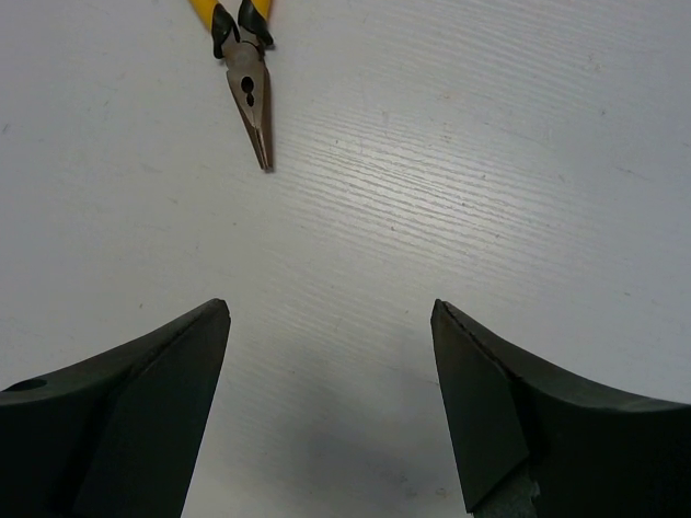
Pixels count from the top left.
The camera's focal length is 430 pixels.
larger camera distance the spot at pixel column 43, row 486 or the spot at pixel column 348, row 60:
spot at pixel column 348, row 60
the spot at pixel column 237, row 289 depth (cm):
23
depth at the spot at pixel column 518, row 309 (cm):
21
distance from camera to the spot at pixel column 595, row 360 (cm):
20
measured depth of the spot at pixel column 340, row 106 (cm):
23
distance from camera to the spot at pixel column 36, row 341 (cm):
25
